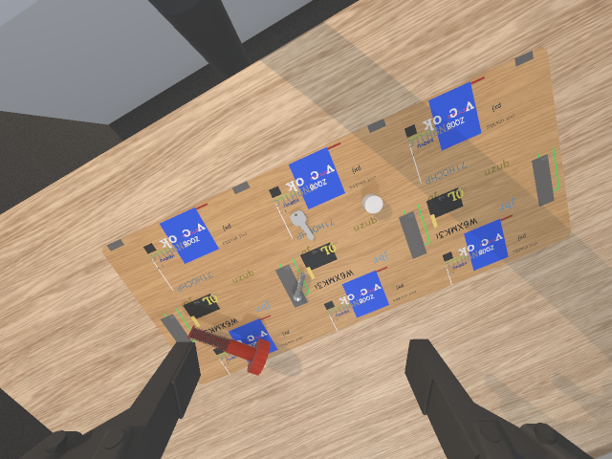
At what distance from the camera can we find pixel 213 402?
0.451m

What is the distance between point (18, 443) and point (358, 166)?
94.29 inches

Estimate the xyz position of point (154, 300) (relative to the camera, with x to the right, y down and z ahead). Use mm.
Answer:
(-222, 104, 389)

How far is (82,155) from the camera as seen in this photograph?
1.070 m

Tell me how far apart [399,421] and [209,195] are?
0.513 m

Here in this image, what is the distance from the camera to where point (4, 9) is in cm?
43.8

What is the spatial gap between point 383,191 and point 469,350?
317 mm

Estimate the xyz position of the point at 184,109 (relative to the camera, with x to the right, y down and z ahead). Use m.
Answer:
(-0.146, -0.144, 0.318)

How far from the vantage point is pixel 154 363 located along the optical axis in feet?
1.384

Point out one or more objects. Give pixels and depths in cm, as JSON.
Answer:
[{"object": "cap", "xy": [372, 204], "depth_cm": 34.7}, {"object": "bolt", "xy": [299, 287], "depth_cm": 38.4}, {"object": "key", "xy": [301, 222], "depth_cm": 36.2}]

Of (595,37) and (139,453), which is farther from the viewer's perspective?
(595,37)

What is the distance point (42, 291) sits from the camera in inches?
14.81

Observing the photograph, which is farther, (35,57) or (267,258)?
(35,57)

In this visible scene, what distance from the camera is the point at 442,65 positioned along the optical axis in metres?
0.319

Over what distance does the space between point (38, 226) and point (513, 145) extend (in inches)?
24.92

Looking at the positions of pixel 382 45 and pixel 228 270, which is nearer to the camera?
pixel 382 45

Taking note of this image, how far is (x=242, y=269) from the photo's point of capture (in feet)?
1.252

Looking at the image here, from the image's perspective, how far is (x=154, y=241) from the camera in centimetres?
36.3
